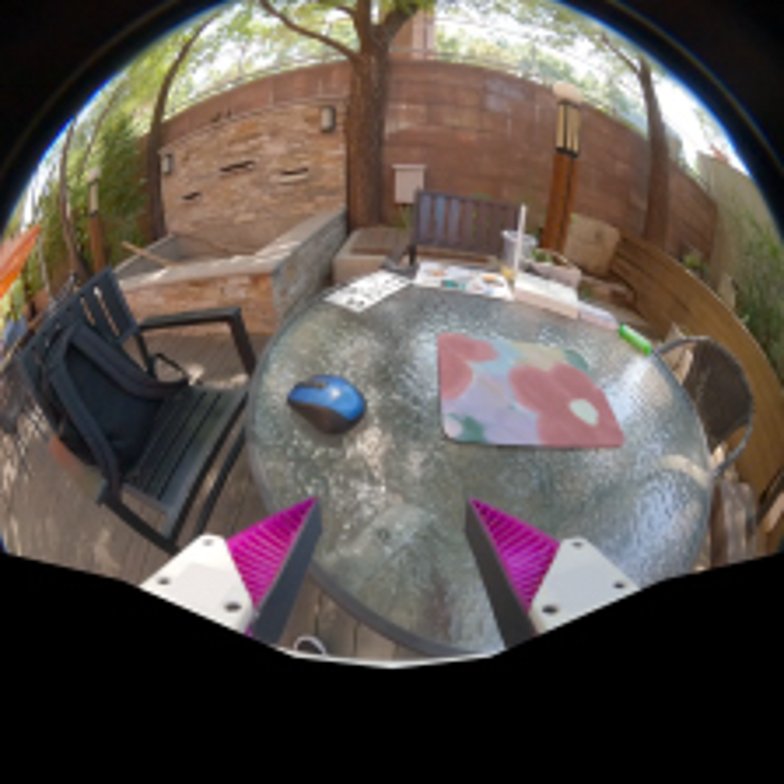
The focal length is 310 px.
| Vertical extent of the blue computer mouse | 3 cm |
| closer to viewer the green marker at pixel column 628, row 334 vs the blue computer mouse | the blue computer mouse |
